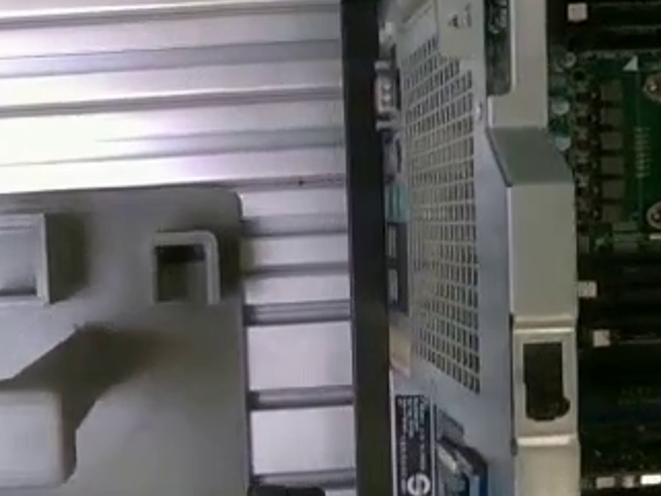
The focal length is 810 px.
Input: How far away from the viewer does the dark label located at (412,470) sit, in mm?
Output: 364 millimetres
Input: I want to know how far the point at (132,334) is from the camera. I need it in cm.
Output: 35.8 centimetres
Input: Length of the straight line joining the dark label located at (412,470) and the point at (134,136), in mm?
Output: 194 millimetres
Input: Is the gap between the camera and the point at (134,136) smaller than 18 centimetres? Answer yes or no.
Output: no
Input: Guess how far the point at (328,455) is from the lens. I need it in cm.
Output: 37.6 centimetres
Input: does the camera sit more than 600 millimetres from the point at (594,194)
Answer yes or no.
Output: no
